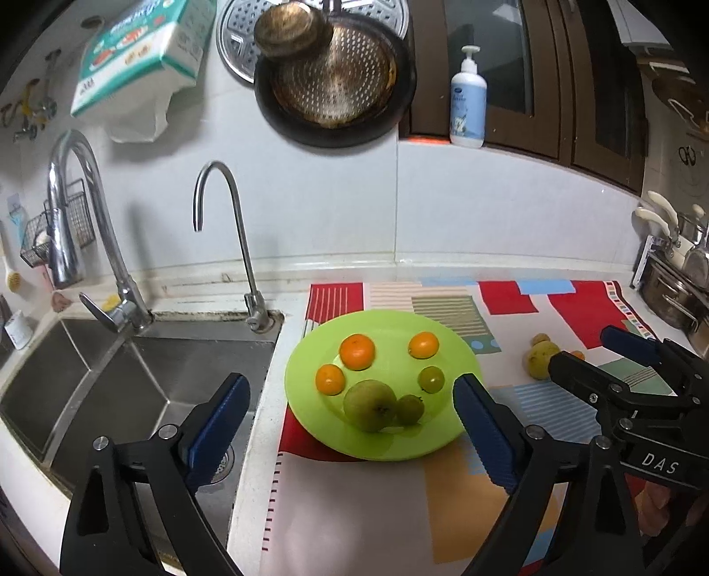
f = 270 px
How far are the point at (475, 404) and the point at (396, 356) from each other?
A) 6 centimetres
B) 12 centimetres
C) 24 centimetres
C
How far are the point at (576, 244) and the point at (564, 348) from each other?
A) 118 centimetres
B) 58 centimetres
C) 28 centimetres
C
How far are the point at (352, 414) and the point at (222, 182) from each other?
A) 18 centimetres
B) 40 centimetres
B
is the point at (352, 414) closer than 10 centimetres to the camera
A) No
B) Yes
A
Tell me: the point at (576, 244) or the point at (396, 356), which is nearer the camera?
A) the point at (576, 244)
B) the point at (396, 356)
B
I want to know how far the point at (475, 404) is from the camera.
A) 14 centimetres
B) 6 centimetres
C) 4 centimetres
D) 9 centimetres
D
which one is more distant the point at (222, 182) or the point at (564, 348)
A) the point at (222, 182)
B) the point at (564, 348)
A
